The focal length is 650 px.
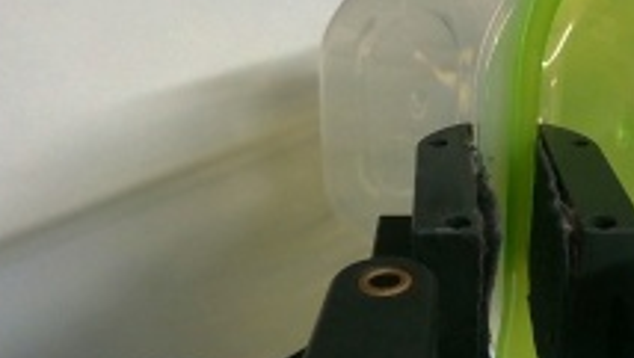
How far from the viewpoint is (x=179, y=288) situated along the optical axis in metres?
0.184

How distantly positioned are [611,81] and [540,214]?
72mm

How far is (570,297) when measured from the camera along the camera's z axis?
75 millimetres

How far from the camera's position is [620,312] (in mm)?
72

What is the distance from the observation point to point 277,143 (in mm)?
215

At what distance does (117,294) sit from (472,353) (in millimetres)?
122

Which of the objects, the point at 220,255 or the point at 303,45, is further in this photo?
the point at 303,45

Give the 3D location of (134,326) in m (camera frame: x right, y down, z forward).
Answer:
(-0.045, 0.037, 0.176)

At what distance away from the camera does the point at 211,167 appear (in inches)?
7.73

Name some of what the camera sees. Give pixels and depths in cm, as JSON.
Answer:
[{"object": "green lid", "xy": [605, 84], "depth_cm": 14.6}]

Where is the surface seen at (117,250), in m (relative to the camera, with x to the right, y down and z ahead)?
(-0.052, 0.019, 0.185)

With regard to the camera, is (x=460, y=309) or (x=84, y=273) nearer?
(x=460, y=309)

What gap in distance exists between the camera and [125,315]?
177 millimetres

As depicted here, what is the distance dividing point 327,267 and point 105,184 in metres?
0.066

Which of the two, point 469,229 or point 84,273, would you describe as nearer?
point 469,229

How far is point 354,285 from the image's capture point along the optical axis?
0.072 meters

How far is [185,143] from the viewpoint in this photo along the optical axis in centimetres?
19.2

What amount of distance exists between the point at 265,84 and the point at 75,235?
7.0 cm
